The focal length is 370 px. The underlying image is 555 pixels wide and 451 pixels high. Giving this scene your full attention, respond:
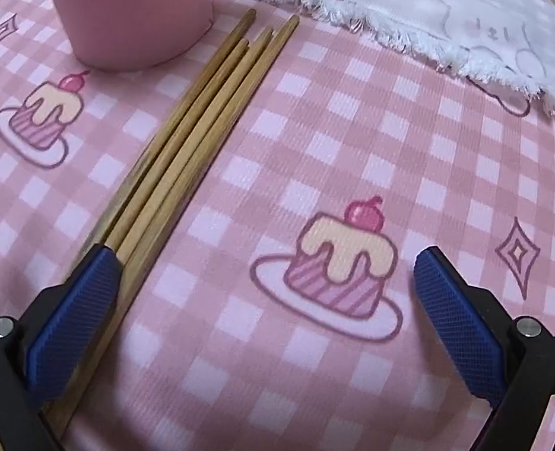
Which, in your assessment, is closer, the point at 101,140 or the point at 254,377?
the point at 254,377

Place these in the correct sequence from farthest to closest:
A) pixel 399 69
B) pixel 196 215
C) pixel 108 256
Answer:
pixel 399 69 → pixel 196 215 → pixel 108 256

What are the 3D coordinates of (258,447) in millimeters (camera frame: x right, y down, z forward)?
(-6, 75, 106)

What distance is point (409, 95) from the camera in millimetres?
157

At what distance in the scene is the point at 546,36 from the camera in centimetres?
18.4

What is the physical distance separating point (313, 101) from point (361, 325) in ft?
0.310

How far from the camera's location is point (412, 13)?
0.574ft

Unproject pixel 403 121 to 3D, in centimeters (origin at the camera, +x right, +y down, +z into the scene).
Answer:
(5.6, -4.4, 15.1)

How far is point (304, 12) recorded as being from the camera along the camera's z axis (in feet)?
0.564

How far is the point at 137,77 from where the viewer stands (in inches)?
5.96

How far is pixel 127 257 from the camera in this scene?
0.122 m

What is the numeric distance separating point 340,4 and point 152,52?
10.4 cm

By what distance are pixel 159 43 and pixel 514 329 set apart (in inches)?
6.69

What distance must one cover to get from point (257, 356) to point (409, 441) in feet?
0.207

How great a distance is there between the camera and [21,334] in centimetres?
7.0

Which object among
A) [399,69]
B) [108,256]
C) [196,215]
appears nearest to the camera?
[108,256]

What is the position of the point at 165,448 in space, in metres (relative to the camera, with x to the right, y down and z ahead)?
(-0.036, 0.078, 0.103)

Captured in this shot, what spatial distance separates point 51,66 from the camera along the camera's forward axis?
0.495 ft

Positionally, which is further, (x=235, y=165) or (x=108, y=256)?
(x=235, y=165)

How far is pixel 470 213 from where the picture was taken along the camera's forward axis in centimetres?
13.8

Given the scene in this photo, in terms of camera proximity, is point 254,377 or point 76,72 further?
point 76,72

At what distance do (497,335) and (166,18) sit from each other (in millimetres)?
165

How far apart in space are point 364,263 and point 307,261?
21mm
